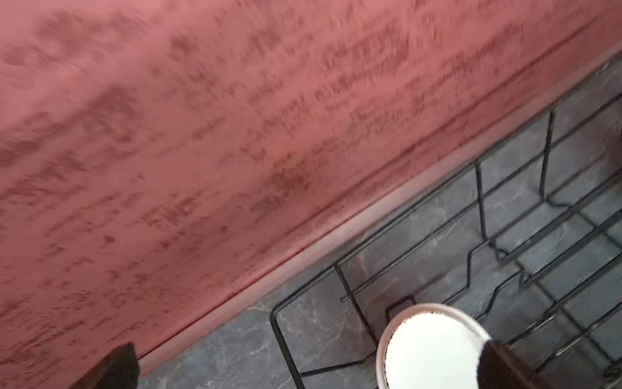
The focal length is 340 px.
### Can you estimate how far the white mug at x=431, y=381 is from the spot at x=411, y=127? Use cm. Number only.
22.3

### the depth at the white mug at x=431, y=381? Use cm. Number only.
23.8

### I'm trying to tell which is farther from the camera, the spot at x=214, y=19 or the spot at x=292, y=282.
spot at x=292, y=282

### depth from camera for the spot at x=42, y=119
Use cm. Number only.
19.4

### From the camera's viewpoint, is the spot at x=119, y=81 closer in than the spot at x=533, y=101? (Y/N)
Y

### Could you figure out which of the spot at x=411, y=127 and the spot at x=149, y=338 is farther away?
spot at x=149, y=338

